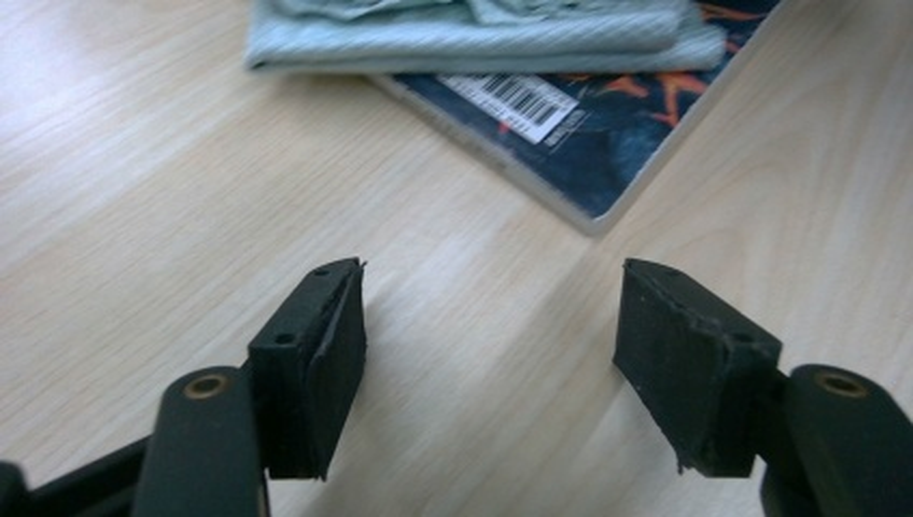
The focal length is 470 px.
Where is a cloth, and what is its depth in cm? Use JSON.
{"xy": [474, 37], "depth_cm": 12.8}
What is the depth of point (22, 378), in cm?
10.2
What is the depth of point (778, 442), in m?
0.063
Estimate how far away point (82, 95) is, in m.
0.136
